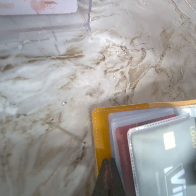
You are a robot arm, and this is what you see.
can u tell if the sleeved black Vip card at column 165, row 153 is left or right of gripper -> right
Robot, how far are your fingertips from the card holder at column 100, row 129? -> 3.0 centimeters
